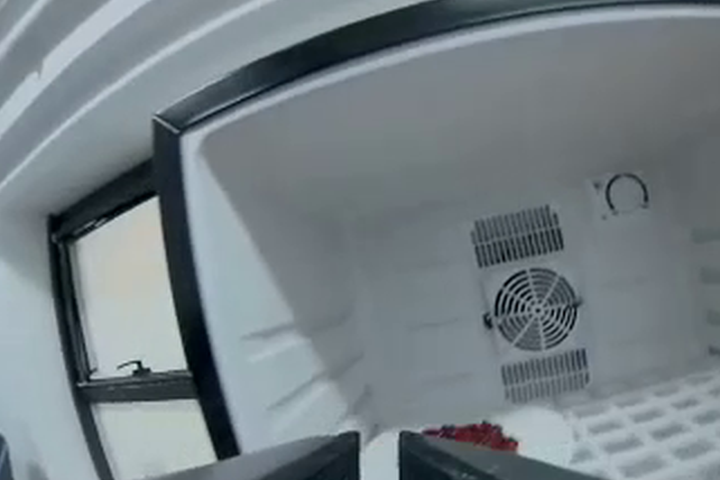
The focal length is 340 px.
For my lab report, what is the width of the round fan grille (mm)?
84
